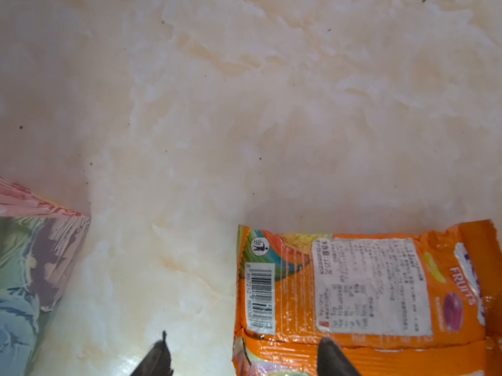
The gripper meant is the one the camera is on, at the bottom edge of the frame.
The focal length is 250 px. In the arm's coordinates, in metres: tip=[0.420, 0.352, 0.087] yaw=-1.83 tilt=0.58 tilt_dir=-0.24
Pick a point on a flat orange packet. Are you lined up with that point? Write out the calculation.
Flat orange packet: pixel (381, 307)
Going straight down, the gripper lands at: (240, 314)
Gap right in the image ≈ 0.075 m
Gap up in the image ≈ 0.006 m
Image right, in the arm's axes = (cos(yaw), sin(yaw)) = (cos(-1.83), sin(-1.83)) = (-0.256, -0.967)
Image up, in the arm's axes = (-sin(yaw), cos(yaw)) = (0.967, -0.256)
Move = gap right × image right + gap up × image up = 0.075 × (-0.256, -0.967) + 0.006 × (0.967, -0.256) = (-0.013, -0.074) m
New position = tip + move = (0.420, 0.352) + (-0.013, -0.074) = (0.407, 0.278) m
Length of the move = √((-0.013)² + (-0.074)²) = 0.075 m
Lined up (within 0.02 m)? 0.075 ≥ 0.02, so no
